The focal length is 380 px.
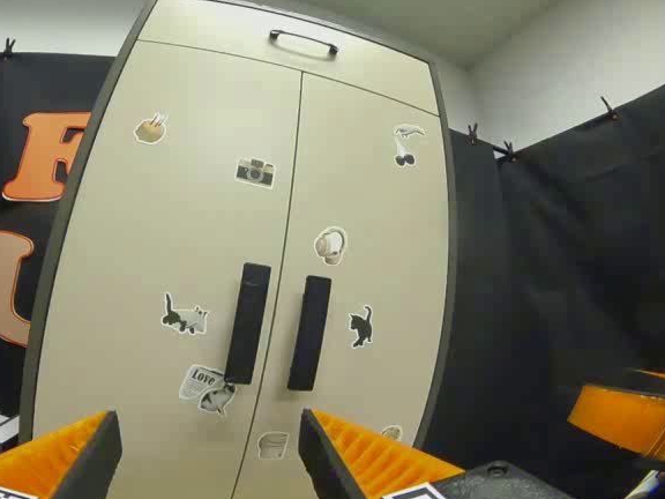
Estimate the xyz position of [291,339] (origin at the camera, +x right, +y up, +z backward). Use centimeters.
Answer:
(-4.4, -11.9, -42.1)

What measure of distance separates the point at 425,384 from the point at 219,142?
0.471 meters

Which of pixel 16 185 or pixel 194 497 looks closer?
pixel 194 497

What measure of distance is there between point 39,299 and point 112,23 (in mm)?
1871

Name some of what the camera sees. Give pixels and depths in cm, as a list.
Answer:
- shut shoe cabinet (240, 274): 40.9 cm

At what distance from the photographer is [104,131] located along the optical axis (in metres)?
0.365

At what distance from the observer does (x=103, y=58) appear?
871 mm

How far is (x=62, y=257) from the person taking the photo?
12.64 inches

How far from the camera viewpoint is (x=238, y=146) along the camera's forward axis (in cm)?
43.8

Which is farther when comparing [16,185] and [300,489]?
[16,185]

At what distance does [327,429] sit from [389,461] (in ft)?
0.124

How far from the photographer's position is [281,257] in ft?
1.422

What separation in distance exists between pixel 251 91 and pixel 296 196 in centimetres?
18.5

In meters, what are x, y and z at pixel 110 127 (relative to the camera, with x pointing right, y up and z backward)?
(-0.263, 0.173, -0.369)

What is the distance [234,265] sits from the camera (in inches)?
16.05

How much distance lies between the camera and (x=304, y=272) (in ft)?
1.452

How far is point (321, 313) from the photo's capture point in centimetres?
40.3
